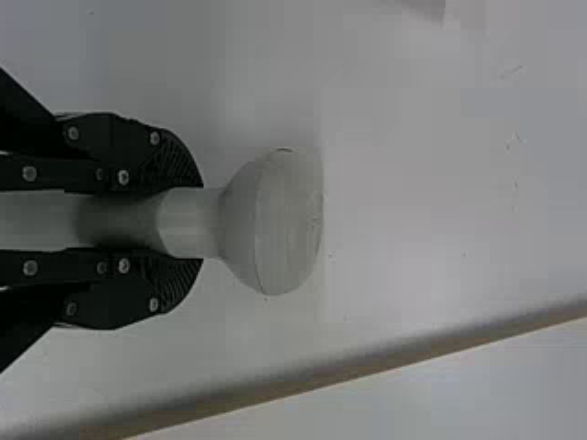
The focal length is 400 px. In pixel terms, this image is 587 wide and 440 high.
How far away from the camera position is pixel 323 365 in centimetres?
25.2

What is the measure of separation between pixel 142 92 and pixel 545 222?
12.02 inches

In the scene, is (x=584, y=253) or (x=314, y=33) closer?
(x=314, y=33)

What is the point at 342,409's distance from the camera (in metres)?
0.24

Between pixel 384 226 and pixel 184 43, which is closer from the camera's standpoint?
pixel 184 43

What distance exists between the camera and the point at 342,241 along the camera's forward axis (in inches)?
9.85

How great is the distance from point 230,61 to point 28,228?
137 millimetres

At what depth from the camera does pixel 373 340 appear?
0.860 ft

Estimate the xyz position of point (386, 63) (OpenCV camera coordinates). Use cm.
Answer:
(6.0, -10.1, 25.2)

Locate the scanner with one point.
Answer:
[276,222]

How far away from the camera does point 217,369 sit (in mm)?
231

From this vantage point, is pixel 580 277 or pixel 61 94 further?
pixel 580 277

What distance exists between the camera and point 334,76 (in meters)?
0.24

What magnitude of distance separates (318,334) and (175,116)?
0.500 feet

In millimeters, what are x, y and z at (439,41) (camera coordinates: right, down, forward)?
(100, -123, 264)

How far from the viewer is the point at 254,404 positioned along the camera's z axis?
0.728ft

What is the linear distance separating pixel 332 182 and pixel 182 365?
5.35 inches

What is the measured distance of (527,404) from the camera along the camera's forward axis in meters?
0.29
